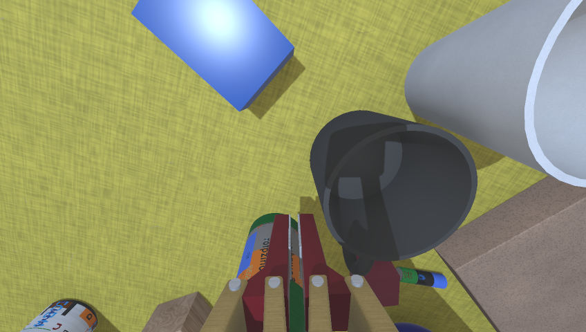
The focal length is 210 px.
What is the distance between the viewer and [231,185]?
19.0 cm

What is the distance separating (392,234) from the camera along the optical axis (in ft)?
0.469

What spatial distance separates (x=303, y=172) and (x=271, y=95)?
0.070m

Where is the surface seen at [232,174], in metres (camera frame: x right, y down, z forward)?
(-0.054, 0.008, 0.187)

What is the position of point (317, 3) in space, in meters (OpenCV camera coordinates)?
(0.017, -0.112, 0.146)

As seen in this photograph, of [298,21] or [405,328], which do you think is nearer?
[298,21]

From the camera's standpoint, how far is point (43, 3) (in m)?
0.142

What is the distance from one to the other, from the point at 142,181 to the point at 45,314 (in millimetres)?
181

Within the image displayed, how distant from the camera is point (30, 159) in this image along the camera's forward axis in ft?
0.586

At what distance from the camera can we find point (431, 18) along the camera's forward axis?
150 millimetres

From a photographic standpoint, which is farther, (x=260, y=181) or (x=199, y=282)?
(x=199, y=282)

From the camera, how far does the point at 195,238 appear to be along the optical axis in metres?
0.209

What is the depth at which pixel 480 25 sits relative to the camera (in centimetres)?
9.9

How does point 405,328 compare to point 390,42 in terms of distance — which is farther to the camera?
point 405,328

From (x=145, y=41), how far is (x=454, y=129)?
0.702 feet

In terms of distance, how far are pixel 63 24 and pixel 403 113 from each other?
25.7cm

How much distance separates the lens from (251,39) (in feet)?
0.407
